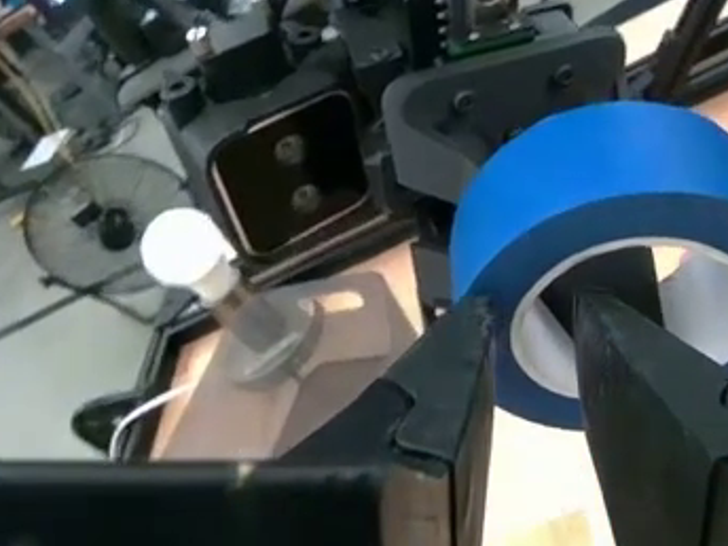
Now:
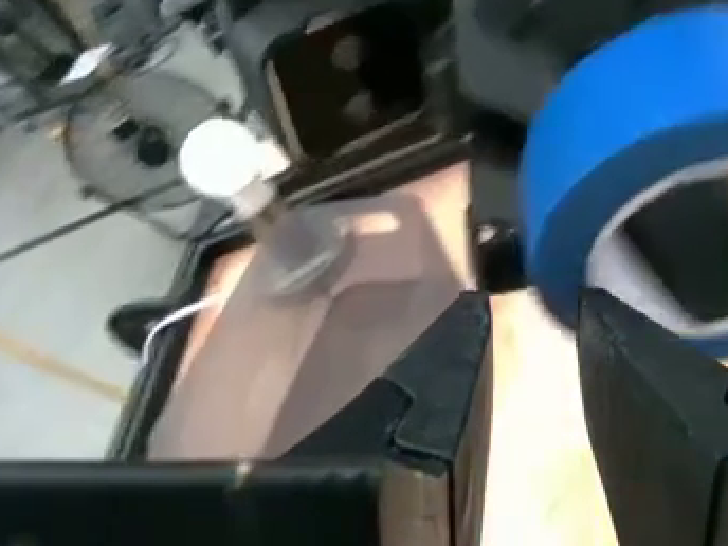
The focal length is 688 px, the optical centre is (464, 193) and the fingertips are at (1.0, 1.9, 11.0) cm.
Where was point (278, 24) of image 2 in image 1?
[221, 129]
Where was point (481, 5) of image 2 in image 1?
[408, 104]
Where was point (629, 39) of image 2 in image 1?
[537, 130]
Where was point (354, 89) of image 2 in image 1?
[298, 183]
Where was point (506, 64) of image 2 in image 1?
[434, 155]
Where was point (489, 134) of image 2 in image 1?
[427, 216]
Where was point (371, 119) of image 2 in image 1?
[318, 209]
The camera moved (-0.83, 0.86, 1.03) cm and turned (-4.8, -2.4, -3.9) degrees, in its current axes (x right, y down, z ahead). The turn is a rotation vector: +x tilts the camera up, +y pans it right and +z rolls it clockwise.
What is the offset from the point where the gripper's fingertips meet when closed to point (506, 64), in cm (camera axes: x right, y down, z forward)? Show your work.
In image 1: (434, 155)
Lens distortion: small
Corrected for the turn = (434, 155) rotated by (4.8, 2.4, 3.9) degrees = (467, 96)
Disparity in x = 467 − 506 = -39 px
Pixels from centre = 467 − 464 = 3 px
Depth = (focal length × move right − pixels from centre × move ahead) ÷ disparity = (688 × (-0.83) − 3 × 1.03) ÷ (-39) = (-571.04 − 3.09) ÷ (-39) = -574.13 ÷ (-39) = 14.7 cm
Right of the camera = (x − centre x) × depth ÷ focal length = (506 − 464) × 14.7 ÷ 688 = 0.9 cm
Down from the camera = (y − centre y) × depth ÷ focal length = (64 − 193) × 14.7 ÷ 688 = -2.8 cm
Offset = (right, down, depth) − fingertips = (0.9, -2.8, 14.7) − (1.0, 1.9, 11.0) = (-0.1, -4.7, 3.7) cm
Between the fingers? no
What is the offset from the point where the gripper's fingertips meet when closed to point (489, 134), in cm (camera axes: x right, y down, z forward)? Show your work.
In image 1: (427, 216)
Lens distortion: small
Corrected for the turn = (427, 216) rotated by (4.8, 2.4, 3.9) degrees = (456, 157)
Disparity in x = 456 − 489 = -33 px
Pixels from centre = 456 − 464 = -8 px
Depth = (focal length × move right − pixels from centre × move ahead) ÷ disparity = (688 × (-0.83) − (-8) × 1.03) ÷ (-33) = (-571.04 − (-8.24)) ÷ (-33) = -562.8 ÷ (-33) = 17.1 cm
Right of the camera = (x − centre x) × depth ÷ focal length = (489 − 464) × 17.1 ÷ 688 = 0.6 cm
Down from the camera = (y − centre y) × depth ÷ focal length = (134 − 193) × 17.1 ÷ 688 = -1.5 cm
Offset = (right, down, depth) − fingertips = (0.6, -1.5, 17.1) − (1.0, 1.9, 11.0) = (-0.4, -3.4, 6.1) cm
Between the fingers? no
